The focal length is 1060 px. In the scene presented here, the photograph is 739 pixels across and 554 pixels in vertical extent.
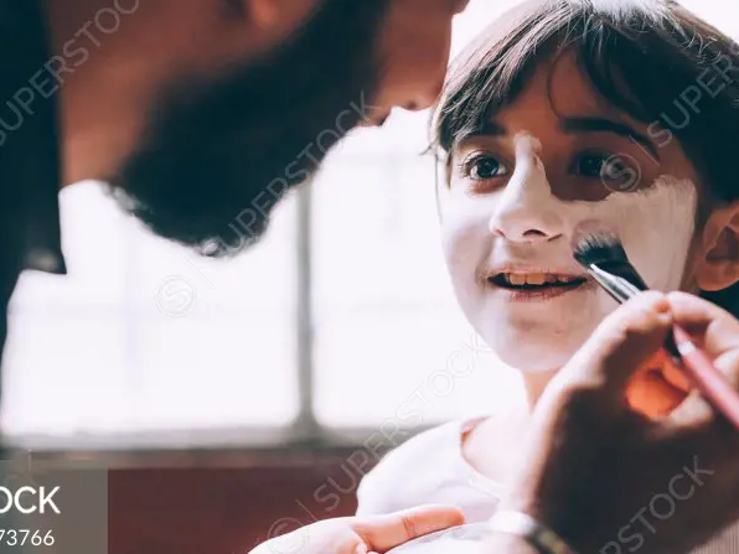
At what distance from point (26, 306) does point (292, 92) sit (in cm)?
25

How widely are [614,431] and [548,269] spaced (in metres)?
0.14

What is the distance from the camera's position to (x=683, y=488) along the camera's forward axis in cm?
63

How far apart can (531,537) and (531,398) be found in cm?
14

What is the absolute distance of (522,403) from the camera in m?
0.76

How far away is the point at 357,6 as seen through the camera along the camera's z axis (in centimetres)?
74

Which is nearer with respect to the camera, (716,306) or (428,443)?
(716,306)

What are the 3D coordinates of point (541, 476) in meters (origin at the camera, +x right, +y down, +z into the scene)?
(0.10, 0.12, 0.64)

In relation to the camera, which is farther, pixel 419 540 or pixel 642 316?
pixel 419 540

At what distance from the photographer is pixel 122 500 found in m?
0.77

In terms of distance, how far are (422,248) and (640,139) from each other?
17 cm

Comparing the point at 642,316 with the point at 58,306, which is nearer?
the point at 642,316

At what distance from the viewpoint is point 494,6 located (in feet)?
2.45

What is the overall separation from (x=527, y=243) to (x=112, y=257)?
0.30 meters

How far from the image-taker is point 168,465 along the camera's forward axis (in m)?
0.78

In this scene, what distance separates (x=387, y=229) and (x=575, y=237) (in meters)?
0.14

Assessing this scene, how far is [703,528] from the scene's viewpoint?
663mm

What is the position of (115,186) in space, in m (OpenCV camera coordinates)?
(-0.18, -0.07, 0.77)

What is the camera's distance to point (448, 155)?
75cm

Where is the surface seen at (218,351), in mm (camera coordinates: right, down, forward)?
(-110, 54, 777)

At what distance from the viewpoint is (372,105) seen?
30.3 inches
